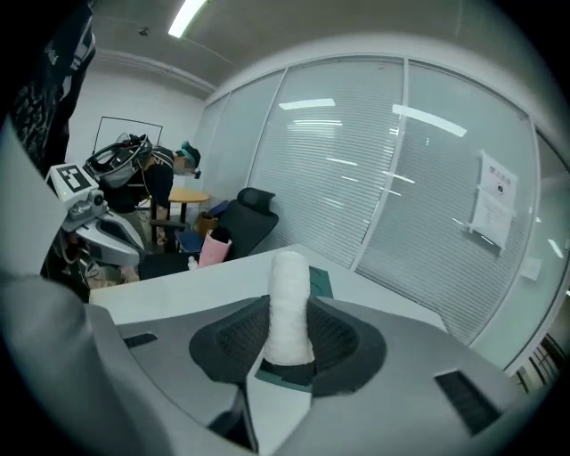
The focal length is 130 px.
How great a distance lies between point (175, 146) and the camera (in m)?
1.956

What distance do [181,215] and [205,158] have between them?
0.974 metres

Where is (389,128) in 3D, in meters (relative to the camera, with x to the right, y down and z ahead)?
(0.615, -0.607, 0.576)

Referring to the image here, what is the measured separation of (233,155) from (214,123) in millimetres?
1060

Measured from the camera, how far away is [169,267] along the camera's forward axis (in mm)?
697

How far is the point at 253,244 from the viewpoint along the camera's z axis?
876 millimetres

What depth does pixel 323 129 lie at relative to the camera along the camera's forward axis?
0.803 metres

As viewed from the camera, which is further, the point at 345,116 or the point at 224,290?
the point at 345,116

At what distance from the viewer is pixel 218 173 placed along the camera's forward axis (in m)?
1.550

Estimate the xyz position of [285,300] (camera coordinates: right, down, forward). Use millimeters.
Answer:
(-1, 56, 100)

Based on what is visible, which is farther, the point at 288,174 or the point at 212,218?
the point at 212,218

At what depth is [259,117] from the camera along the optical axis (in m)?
1.124

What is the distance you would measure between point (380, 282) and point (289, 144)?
3.802 feet

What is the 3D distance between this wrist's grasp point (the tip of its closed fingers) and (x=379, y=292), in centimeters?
72.2

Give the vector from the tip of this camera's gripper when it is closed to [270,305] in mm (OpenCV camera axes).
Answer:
(-7, 9, -6)

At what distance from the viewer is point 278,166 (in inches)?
40.70

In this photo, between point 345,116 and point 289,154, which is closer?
point 345,116

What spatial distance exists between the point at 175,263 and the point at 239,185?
0.928 metres

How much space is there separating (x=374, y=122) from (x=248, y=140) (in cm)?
115.9

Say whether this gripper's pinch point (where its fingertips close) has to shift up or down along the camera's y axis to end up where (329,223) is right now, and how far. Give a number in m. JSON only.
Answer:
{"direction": "up", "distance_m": 0.095}

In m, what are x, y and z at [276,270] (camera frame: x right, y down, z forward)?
(-0.009, 0.035, 0.113)

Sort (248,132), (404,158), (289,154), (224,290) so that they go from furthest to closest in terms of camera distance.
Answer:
(248,132) > (289,154) > (404,158) > (224,290)

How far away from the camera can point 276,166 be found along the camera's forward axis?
3.419 ft

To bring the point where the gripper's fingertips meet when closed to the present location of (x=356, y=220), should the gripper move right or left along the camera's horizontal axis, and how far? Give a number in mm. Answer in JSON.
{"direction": "right", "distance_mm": 420}

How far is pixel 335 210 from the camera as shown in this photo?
0.814m

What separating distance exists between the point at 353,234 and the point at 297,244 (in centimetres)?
37.0

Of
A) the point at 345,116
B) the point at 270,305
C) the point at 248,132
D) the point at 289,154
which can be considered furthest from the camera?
the point at 248,132
